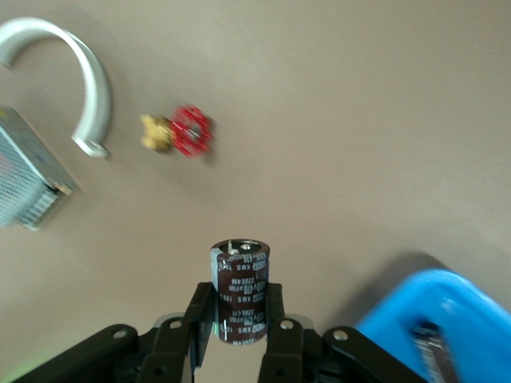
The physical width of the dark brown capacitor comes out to 1 inch.
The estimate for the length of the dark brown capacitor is 2 inches.
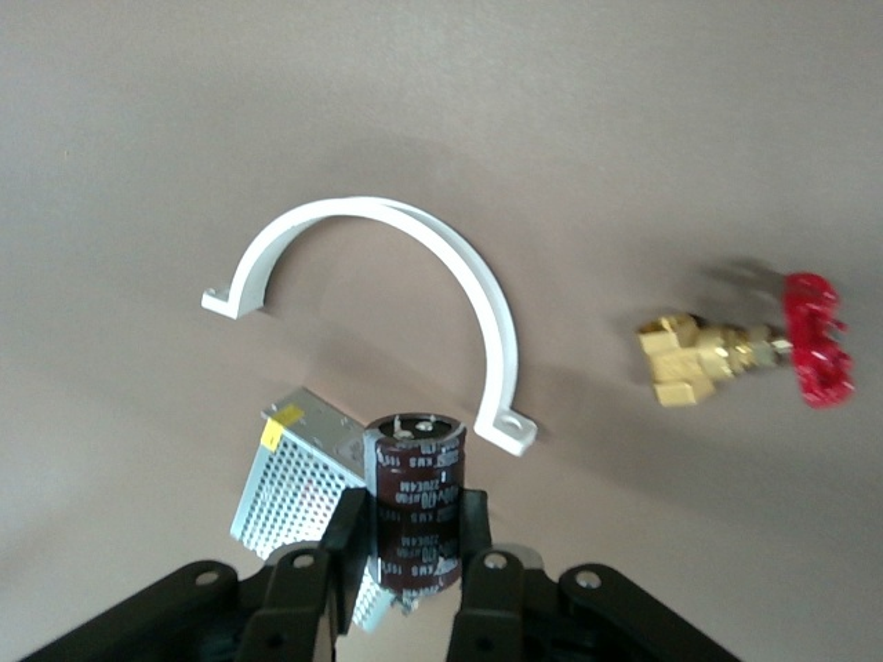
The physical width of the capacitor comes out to 1 inch.
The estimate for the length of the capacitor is 2 inches.
